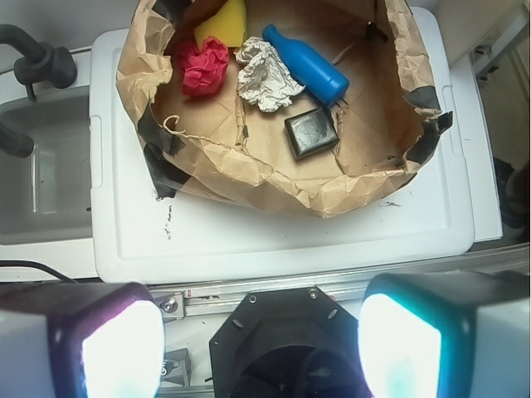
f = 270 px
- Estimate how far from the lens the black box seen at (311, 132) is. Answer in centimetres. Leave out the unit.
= 27.9
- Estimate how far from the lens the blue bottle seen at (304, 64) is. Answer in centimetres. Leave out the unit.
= 27.8
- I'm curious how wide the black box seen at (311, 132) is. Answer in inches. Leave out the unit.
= 1.9
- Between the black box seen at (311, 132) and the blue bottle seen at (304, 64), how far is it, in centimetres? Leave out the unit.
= 7.1
